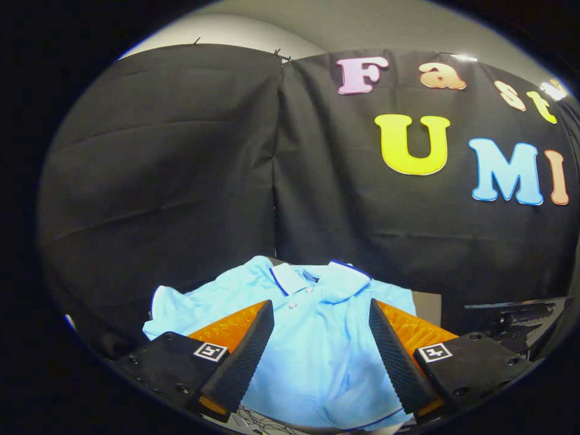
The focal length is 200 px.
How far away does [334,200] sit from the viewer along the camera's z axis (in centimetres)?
83.3

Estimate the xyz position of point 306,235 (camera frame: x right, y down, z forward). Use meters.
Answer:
(0.072, 0.093, 0.898)

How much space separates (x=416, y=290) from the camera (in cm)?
68.4

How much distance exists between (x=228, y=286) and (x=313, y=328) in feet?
0.55

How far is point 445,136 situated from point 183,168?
1021mm

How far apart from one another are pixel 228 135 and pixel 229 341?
81.6 cm

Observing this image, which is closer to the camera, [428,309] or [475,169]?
[428,309]

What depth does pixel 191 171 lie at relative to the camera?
0.65m

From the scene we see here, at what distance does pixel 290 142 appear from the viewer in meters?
0.85

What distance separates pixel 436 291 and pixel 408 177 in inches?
23.19

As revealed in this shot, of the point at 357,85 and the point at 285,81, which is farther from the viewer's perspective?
the point at 285,81

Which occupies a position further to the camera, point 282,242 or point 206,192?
point 282,242

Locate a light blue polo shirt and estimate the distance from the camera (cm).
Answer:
(316,344), 16.8 cm

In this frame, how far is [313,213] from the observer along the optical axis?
0.88m

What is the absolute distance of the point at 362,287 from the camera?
0.26 m

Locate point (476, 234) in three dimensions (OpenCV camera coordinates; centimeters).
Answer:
(71.2, 6.6, 51.0)

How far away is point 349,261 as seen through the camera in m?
0.85

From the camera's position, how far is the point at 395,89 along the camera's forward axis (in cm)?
62.8
